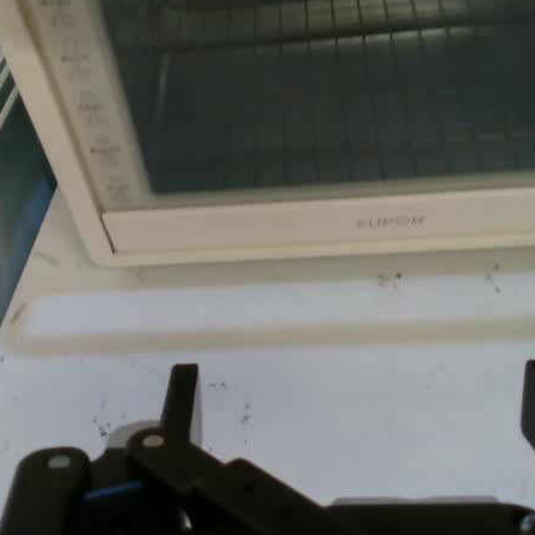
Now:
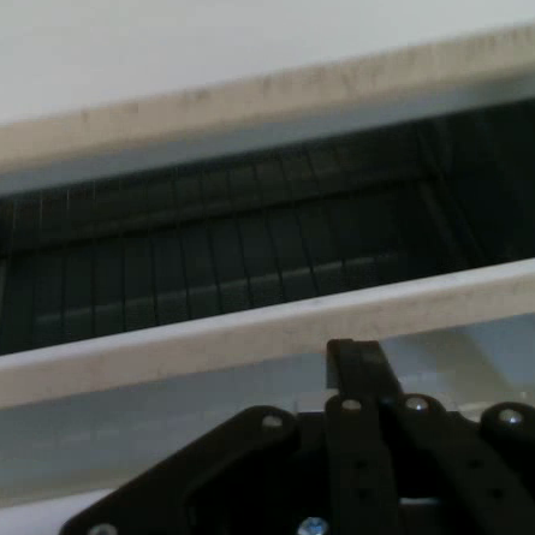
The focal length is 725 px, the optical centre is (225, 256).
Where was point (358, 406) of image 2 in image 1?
on the gripper
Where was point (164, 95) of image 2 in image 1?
out of view
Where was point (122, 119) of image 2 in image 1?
out of view
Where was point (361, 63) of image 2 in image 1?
out of view
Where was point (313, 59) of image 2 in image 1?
out of view
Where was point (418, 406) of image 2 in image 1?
on the gripper
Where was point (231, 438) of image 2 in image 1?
on the gripper
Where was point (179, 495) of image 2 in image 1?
on the gripper
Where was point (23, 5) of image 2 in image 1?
out of view
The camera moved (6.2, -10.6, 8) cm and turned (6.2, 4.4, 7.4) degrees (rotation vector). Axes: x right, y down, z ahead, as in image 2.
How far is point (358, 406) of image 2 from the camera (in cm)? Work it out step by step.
In image 1: it moves with the camera, so can't triangulate
Depth ~ 13.8 cm
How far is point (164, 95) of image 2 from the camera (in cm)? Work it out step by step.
In image 1: out of view, so can't triangulate
Depth ~ 25.0 cm
